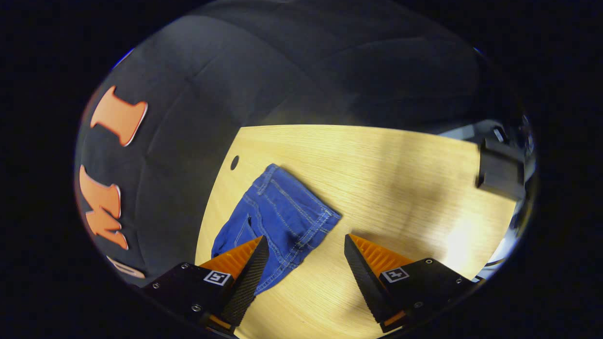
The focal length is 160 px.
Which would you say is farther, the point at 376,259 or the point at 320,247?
the point at 320,247

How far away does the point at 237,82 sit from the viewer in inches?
17.95

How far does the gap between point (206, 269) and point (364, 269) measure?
4.13 inches

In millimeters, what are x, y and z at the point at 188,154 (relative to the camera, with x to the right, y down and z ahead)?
(-376, -59, 418)

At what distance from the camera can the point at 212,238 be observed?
0.396 meters

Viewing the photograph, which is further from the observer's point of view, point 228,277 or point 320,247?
point 320,247

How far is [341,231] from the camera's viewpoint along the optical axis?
18.1cm

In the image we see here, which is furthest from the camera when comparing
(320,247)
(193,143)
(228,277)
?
(193,143)

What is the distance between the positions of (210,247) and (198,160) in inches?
13.37

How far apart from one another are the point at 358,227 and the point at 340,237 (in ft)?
0.097

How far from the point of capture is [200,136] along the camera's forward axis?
0.433 m

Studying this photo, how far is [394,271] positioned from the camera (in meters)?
0.061

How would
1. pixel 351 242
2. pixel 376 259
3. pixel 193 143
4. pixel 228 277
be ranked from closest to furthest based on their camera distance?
pixel 228 277 < pixel 376 259 < pixel 351 242 < pixel 193 143

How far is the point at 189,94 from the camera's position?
1.126 feet

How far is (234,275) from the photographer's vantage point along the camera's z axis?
6.9 centimetres

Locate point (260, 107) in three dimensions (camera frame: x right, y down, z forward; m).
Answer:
(-0.168, -0.292, 0.578)

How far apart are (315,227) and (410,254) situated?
0.131 meters

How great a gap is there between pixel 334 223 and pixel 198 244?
0.614 meters

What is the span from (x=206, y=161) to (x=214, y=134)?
4.37 inches

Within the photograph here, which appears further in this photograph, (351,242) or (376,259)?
(351,242)

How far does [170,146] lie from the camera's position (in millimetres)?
356

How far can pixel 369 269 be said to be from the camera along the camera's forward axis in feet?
0.246

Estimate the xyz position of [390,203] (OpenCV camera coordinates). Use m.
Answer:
(0.105, 0.045, 0.158)
